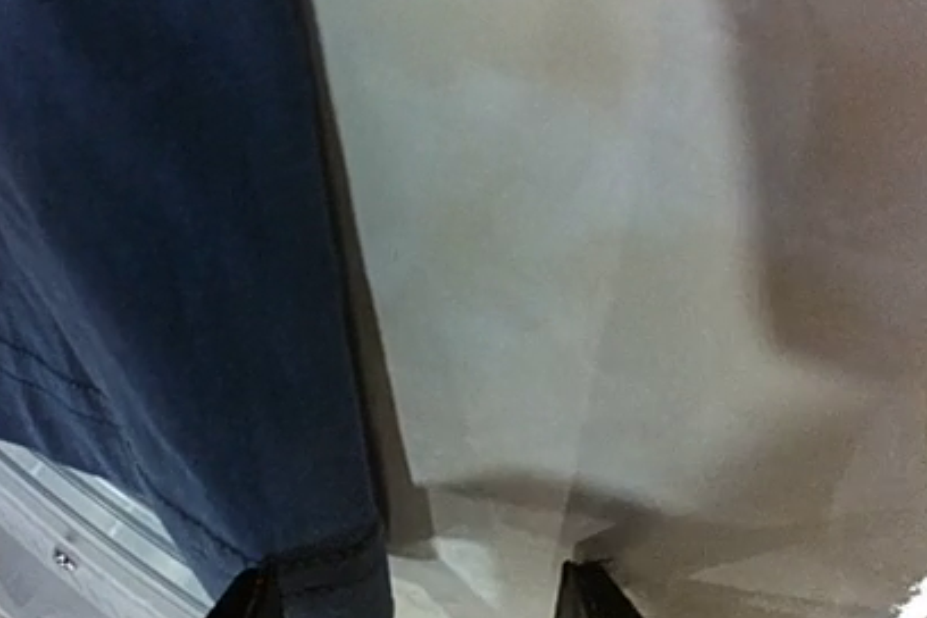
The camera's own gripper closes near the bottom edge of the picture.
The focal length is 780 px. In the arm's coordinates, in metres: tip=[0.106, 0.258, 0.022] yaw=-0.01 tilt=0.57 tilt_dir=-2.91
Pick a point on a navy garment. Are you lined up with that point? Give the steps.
Navy garment: at (10, 35)
Spot straight below the gripper: (469, 532)
Offset right in the picture ≈ -0.047 m
Offset up in the picture ≈ 0.071 m
Picture right, in the arm's axes = (cos(yaw), sin(yaw)) = (cos(-0.01), sin(-0.01)) = (1.000, -0.010)
Picture up, in the arm's axes = (-sin(yaw), cos(yaw)) = (0.010, 1.000)
Move = offset right × picture right + offset up × picture up = -0.047 × (1.000, -0.010) + 0.071 × (0.010, 1.000) = (-0.046, 0.071) m
Target = tip + move = (0.106, 0.258) + (-0.046, 0.071) = (0.060, 0.329) m
Distance to move = √((-0.046)² + 0.071²) = 0.085 m
Lined up (within 0.02 m)? 0.085 ≥ 0.02, so no
